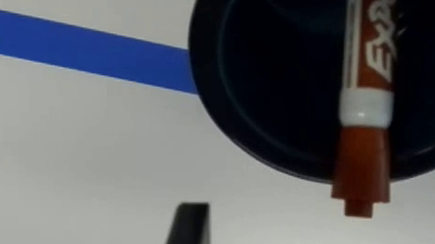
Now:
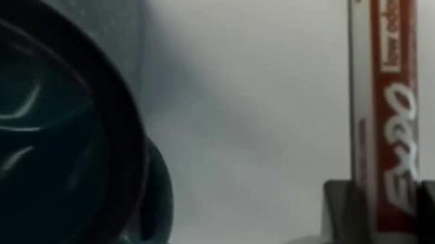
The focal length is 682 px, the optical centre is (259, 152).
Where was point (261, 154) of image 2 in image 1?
out of view
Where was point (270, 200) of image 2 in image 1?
out of view
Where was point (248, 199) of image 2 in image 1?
out of view
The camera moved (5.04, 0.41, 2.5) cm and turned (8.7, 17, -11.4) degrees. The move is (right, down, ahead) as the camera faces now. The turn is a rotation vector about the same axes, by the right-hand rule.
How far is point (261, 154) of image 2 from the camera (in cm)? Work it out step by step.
Match in image 1: out of view, so can't triangulate
Estimated depth: about 29.3 cm
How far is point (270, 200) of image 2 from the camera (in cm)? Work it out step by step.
Match in image 1: out of view, so can't triangulate
Estimated depth: about 30.6 cm
